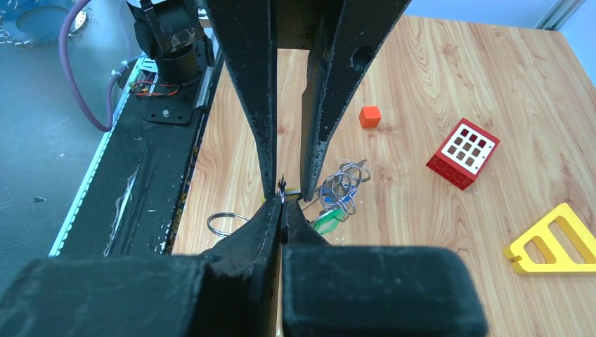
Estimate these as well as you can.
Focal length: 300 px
Query: Suppose a caption reads 'the small orange block located at (x=370, y=116) appears on the right side of the red brick located at (x=462, y=153)'. Is the caption correct?
Result: No
Query: From the camera's view, which of left or right makes the statement 'the red brick located at (x=462, y=153) lies to the ___ of the green tag located at (x=325, y=221)' untrue?
Result: Left
